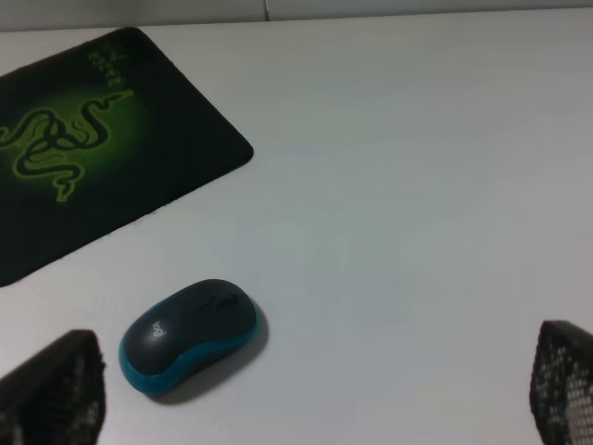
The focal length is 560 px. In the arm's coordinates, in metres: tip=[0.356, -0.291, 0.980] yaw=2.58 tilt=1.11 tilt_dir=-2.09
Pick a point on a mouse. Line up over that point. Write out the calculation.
Mouse: at (187, 336)
Spot straight below the gripper: below the image
Offset right in the image ≈ -0.095 m
Offset up in the image ≈ 0.133 m
Image right, in the arm's axes = (cos(yaw), sin(yaw)) = (cos(2.58), sin(2.58)) = (-0.846, 0.533)
Image up, in the arm's axes = (-sin(yaw), cos(yaw)) = (-0.533, -0.846)
Move = offset right * image right + offset up * image up = -0.095 * (-0.846, 0.533) + 0.133 * (-0.533, -0.846) = (0.009, -0.163) m
Goal = tip + move = (0.356, -0.291) + (0.009, -0.163) = (0.365, -0.454) m
Length of the move = sqrt(0.009^2 + (-0.163)^2) = 0.163 m
Lined up before the move (within 0.02 m)? 0.163 >= 0.02, so no
